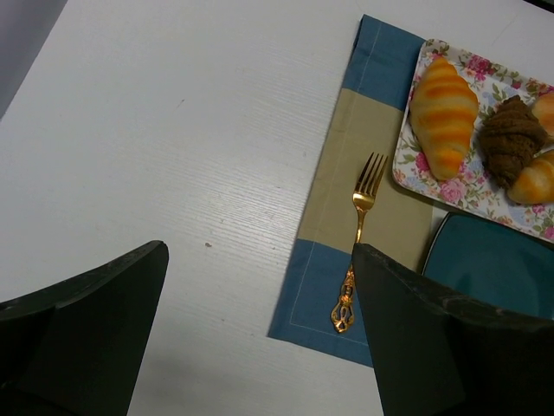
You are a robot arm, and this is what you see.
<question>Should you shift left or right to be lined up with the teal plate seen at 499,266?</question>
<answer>right</answer>
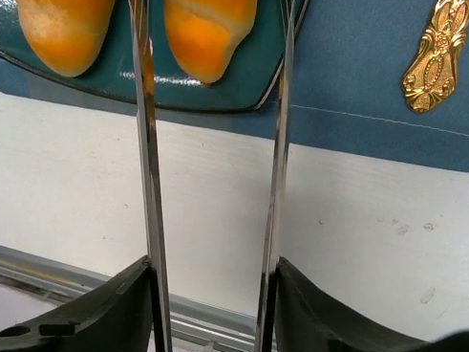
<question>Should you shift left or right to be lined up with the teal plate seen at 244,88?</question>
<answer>right</answer>
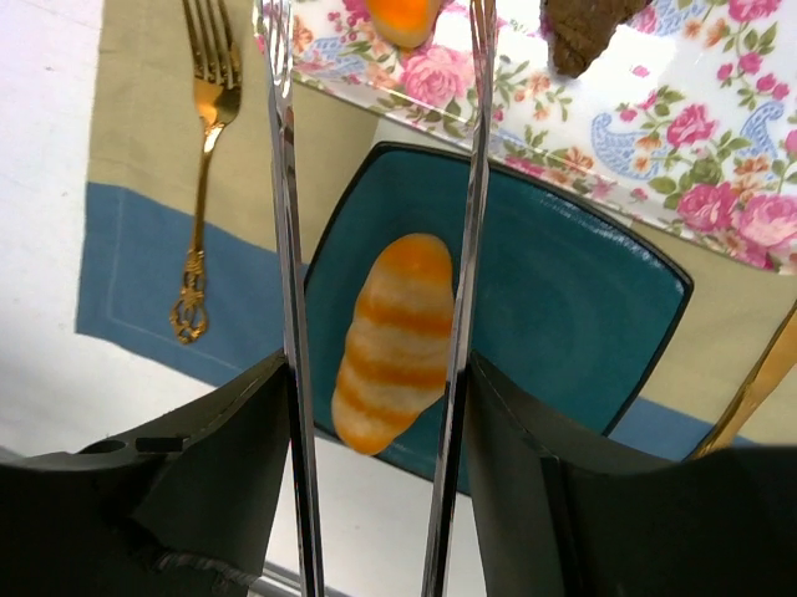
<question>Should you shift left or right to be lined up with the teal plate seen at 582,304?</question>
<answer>right</answer>
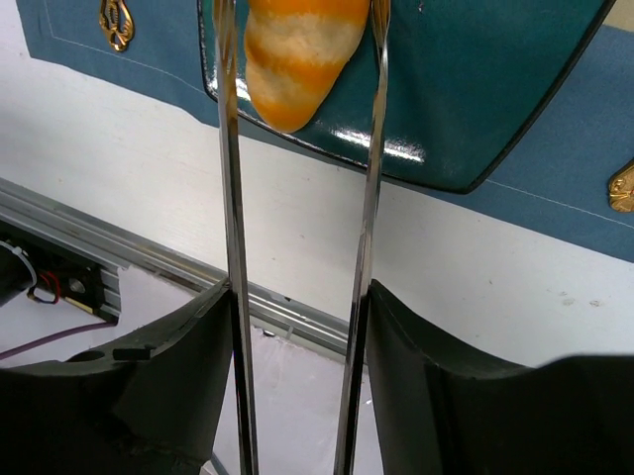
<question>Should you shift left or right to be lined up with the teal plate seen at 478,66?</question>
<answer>right</answer>
